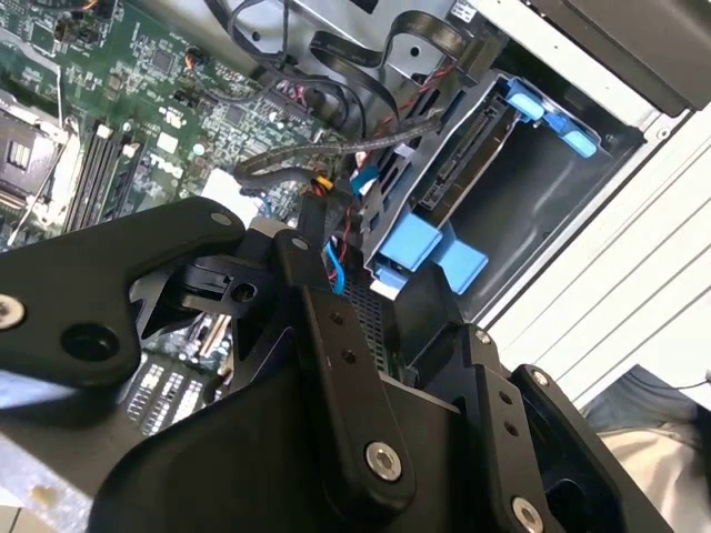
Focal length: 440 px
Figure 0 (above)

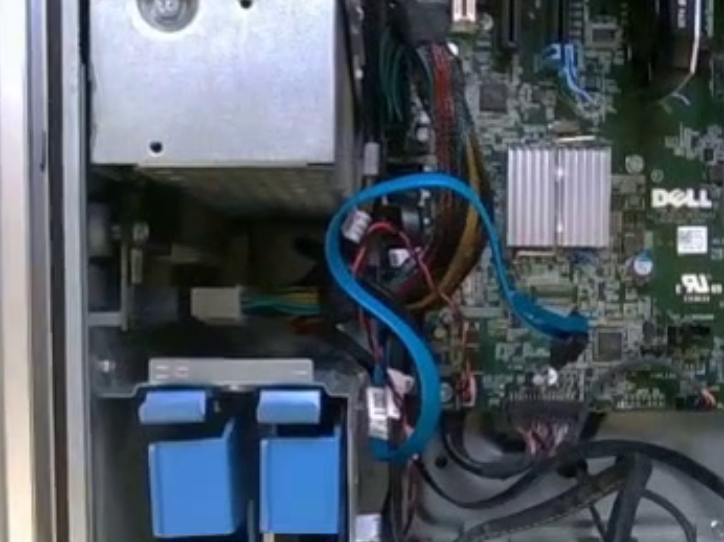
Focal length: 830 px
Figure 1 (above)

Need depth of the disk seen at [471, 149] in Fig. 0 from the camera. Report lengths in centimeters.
approx. 20.4 centimeters
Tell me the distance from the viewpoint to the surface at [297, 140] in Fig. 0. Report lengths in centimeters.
approx. 33.2 centimeters
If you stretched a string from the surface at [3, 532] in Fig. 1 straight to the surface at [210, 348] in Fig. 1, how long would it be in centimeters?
approx. 17.5 centimeters
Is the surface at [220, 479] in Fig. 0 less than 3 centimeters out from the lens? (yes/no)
no
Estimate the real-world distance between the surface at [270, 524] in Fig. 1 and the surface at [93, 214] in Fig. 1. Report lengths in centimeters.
approx. 9.5 centimeters
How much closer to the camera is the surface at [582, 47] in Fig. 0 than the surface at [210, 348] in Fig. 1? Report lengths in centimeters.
10.9 centimeters
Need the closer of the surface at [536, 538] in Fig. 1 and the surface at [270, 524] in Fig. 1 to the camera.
the surface at [270, 524] in Fig. 1
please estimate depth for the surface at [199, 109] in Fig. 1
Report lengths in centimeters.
approx. 21.4 centimeters
